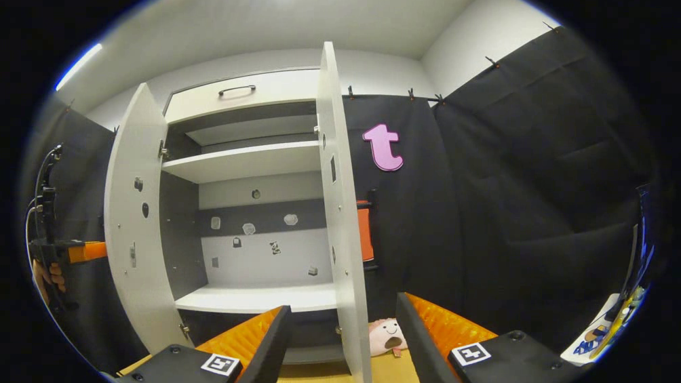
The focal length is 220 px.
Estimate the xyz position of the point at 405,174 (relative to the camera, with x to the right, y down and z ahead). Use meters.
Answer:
(0.326, -0.101, 1.058)

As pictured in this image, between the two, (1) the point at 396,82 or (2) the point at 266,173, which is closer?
(2) the point at 266,173

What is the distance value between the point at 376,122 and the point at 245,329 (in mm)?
1177

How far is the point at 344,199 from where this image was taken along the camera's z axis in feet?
0.87

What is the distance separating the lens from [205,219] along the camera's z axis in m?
0.72

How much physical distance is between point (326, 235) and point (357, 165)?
44.5cm

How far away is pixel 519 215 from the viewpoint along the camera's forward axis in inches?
26.29

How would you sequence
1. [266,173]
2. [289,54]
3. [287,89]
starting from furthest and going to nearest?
1. [289,54]
2. [266,173]
3. [287,89]

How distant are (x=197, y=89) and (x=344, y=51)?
217.9 cm

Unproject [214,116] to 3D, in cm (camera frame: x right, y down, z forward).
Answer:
(-38.3, -27.5, 55.3)

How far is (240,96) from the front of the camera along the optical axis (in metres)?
0.55

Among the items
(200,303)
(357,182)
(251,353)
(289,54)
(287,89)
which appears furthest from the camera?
(289,54)

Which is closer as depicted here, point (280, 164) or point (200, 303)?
point (200, 303)

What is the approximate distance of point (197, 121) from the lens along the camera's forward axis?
0.55 metres

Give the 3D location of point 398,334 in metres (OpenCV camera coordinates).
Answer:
(0.204, 0.547, 0.569)

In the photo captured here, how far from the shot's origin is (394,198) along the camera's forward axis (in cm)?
102.4

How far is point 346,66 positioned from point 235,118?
1.91 meters

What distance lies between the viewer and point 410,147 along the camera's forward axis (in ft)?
3.58

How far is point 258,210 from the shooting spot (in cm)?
76.5

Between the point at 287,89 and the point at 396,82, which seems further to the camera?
the point at 396,82

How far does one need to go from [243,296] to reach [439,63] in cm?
270.2

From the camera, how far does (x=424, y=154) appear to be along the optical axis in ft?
3.55

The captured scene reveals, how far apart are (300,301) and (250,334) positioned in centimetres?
47.9
